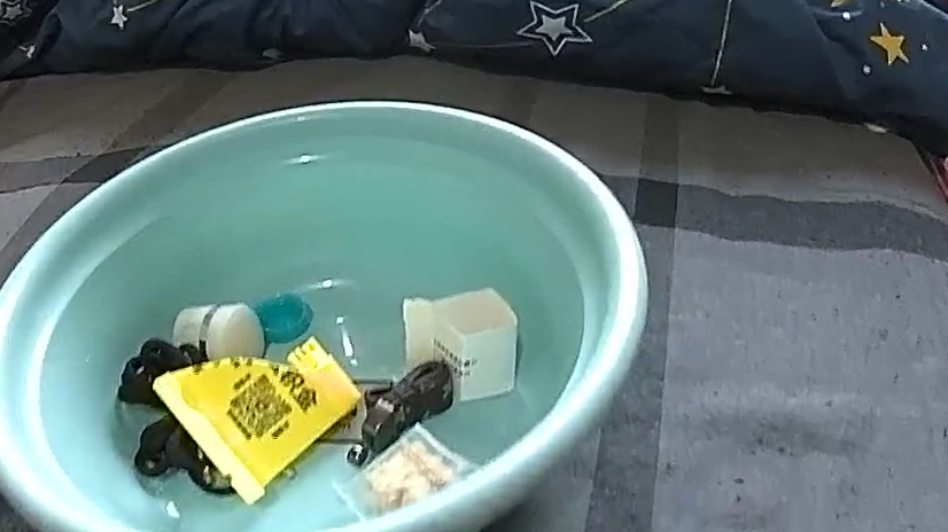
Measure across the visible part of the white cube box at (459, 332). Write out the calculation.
Physical size ≈ 4.9 cm
Opposite edges: (455, 295), (469, 401)
Apparent size = √((469 − 455)² + (401 − 295)²) = 107 px
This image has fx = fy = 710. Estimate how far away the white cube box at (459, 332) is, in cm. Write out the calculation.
Depth = focal length × physical size / apparent size = 710 × 4.9 / 107 = 32.5 cm
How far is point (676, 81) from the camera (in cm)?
50.8
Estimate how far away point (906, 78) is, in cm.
41.9
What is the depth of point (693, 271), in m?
0.38
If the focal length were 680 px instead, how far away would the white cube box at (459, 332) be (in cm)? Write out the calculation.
Depth = focal length × physical size / apparent size = 680 × 4.9 / 107 = 31.1 cm
